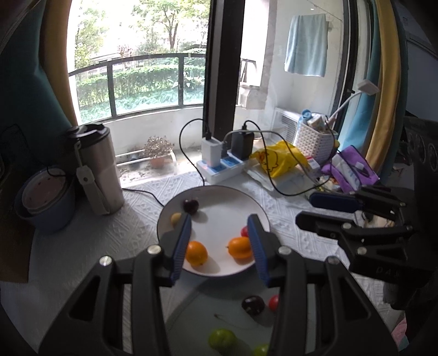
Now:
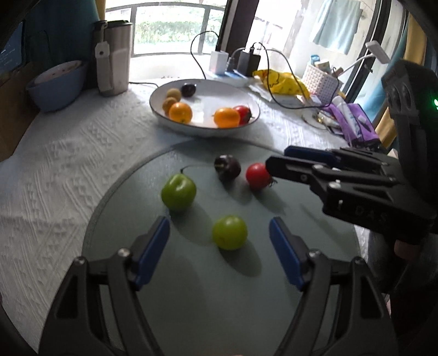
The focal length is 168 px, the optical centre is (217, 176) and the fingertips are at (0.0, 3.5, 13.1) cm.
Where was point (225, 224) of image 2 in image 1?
[261, 350]
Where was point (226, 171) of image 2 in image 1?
[253, 311]
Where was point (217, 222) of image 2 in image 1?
[255, 349]
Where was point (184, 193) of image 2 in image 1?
[229, 342]
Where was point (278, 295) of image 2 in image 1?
out of view
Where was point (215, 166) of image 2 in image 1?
[243, 307]
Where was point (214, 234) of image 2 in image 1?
out of view
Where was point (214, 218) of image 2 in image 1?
[251, 344]
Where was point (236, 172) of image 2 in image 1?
[261, 308]
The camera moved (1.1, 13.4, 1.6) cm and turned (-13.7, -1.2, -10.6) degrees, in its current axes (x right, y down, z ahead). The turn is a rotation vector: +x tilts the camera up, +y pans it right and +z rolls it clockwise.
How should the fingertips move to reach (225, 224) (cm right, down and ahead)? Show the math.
Same point in image 1: (261, 350)
Lens distortion: too large to triangulate
Depth by eye ≈ 12.6 cm
Right of the camera = (x - centre x) × depth / focal length = (225 - 217) × 12.6 / 168 = 0.6 cm
Down from the camera = (y - centre y) × depth / focal length = (224 - 176) × 12.6 / 168 = 3.6 cm
Offset = (right, down, depth) - fingertips = (0.6, 3.6, 12.6) - (0.0, 3.5, 13.1) = (0.6, 0.1, -0.5) cm
Would closing now pinch that exact spot? yes
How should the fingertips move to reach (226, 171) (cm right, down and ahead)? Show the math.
Same point in image 1: (253, 311)
Lens distortion: too large to triangulate
Depth by eye ≈ 16.8 cm
Right of the camera = (x - centre x) × depth / focal length = (226 - 217) × 16.8 / 168 = 0.9 cm
Down from the camera = (y - centre y) × depth / focal length = (171 - 176) × 16.8 / 168 = -0.5 cm
Offset = (right, down, depth) - fingertips = (0.9, -0.5, 16.8) - (0.0, 3.5, 13.1) = (0.9, -4.0, 3.7) cm
Would closing now pinch that exact spot? no
